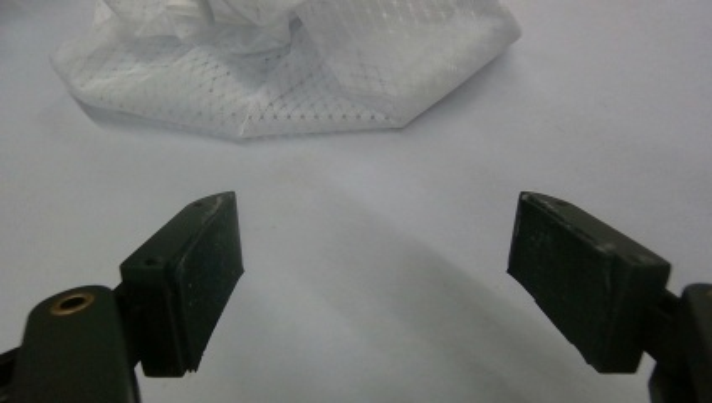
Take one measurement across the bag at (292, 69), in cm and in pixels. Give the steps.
Physical size ~ 22.9 cm
Opposite edges: (56, 69), (479, 69)
Apparent size = 479 - 56 = 423 px
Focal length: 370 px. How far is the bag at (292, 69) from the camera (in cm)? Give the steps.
Depth = focal length * physical size / apparent size = 370 * 22.9 / 423 = 20.0 cm
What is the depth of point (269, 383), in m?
0.128
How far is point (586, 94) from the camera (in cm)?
16.7
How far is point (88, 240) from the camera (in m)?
0.174
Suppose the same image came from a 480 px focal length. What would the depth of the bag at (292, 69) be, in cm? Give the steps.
Depth = focal length * physical size / apparent size = 480 * 22.9 / 423 = 26.0 cm
